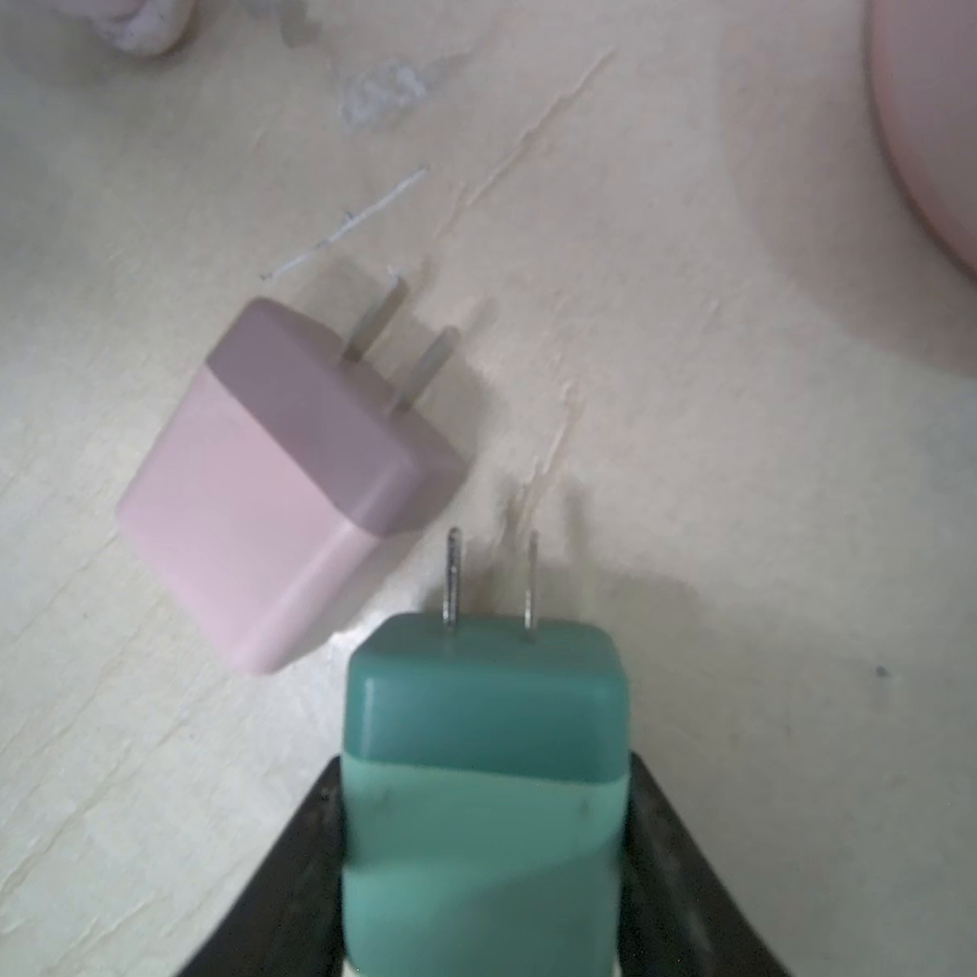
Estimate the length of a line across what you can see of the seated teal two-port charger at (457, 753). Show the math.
Actual span ≈ 4.0 cm
Edge pixels: (343, 753), (628, 753)
Span in the image = 628 - 343 = 285 px
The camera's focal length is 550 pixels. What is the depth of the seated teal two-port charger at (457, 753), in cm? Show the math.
Distance from the camera = focal length · actual span / span in the image = 550 · 4.0 / 285 = 7.7 cm
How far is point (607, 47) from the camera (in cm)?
9.9
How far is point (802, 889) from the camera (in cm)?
9.1
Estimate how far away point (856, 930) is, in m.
0.089
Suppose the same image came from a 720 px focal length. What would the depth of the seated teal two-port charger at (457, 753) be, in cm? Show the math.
Distance from the camera = focal length · actual span / span in the image = 720 · 4.0 / 285 = 10.1 cm
